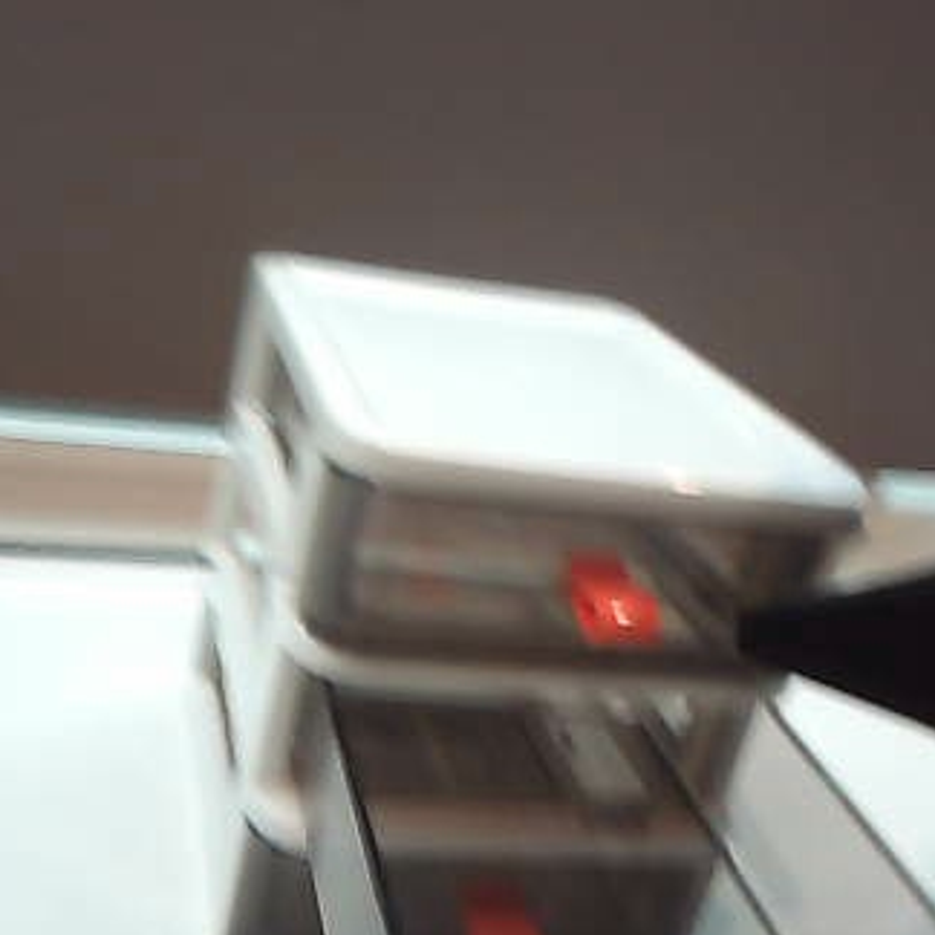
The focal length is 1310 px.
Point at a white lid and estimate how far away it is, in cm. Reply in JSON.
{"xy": [460, 385], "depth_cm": 33.8}
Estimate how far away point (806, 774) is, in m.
0.328
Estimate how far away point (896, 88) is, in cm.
66.0
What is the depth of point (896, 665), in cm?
27.5
